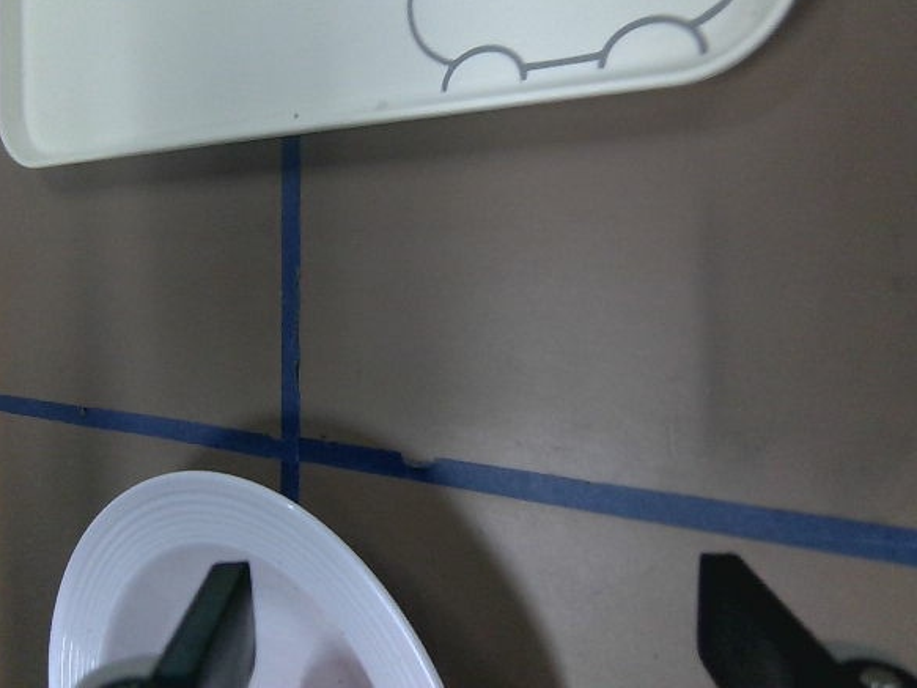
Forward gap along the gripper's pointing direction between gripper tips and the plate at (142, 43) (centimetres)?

The gripper's remaining advance to be level with the plate at (142, 43) is 18.9 cm.

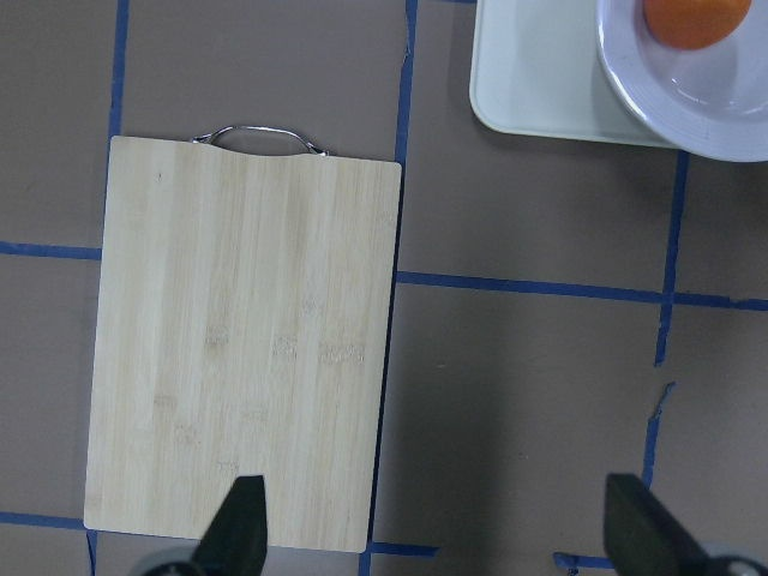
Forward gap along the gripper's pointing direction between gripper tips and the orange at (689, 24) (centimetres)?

The gripper's remaining advance to be level with the orange at (689, 24) is 26.0 cm.

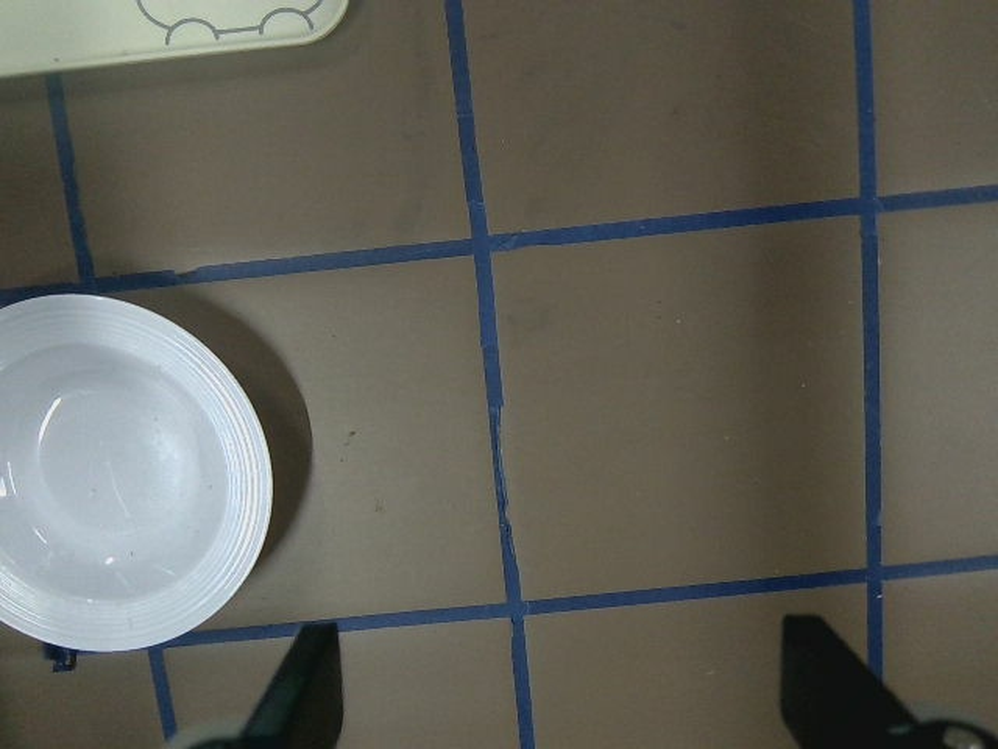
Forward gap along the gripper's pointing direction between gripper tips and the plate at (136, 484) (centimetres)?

The gripper's remaining advance to be level with the plate at (136, 484) is 30.2 cm.

